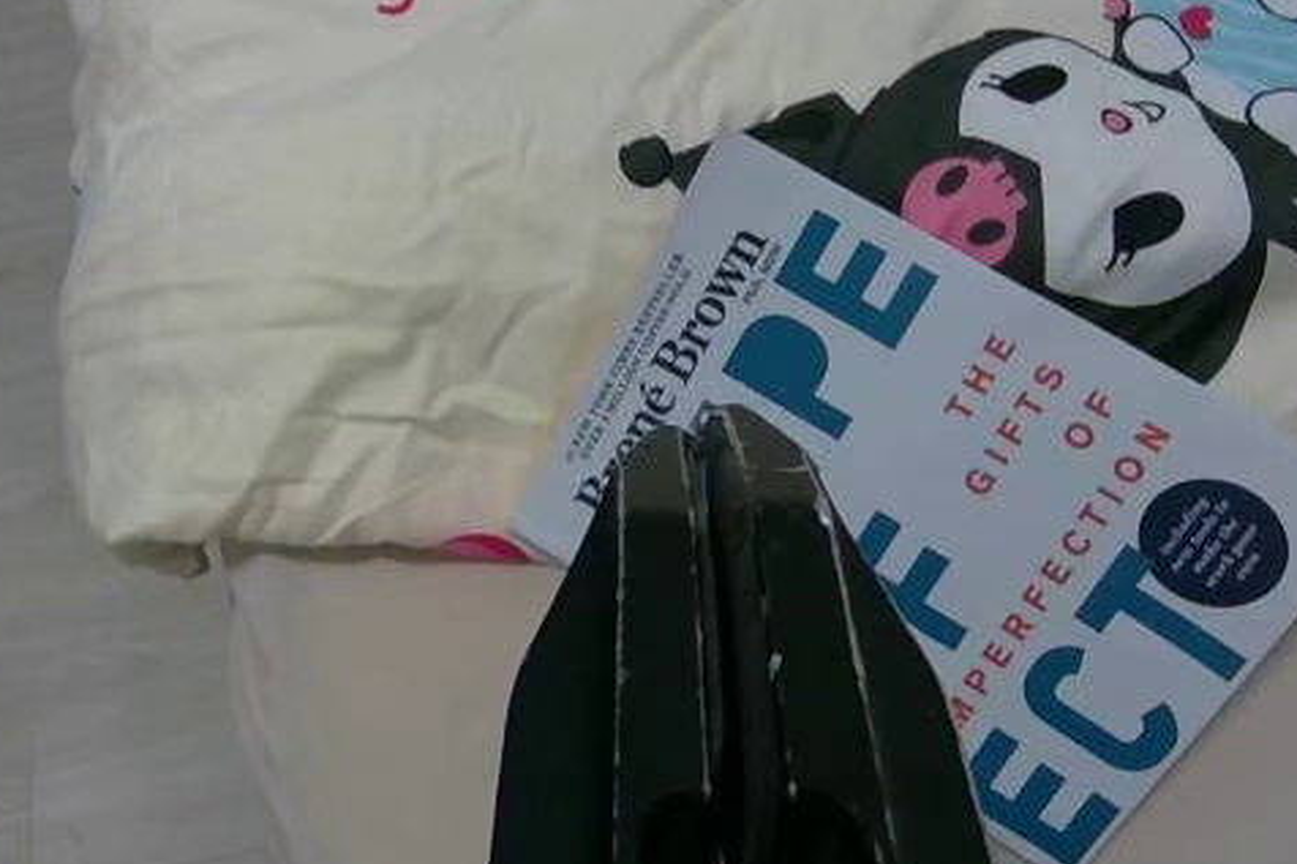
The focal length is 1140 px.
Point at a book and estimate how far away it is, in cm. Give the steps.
Pixel: (968, 530)
Edges: (624, 330), (1235, 694)
Apparent size = √((1235 − 624)² + (694 − 330)²) = 711 px
Real size ≈ 19.0 cm
Depth = focal length × real size ÷ apparent size = 1140 × 19.0 ÷ 711 = 30.5 cm
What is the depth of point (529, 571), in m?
0.366
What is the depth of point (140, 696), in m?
0.783
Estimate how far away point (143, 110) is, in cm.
40.0
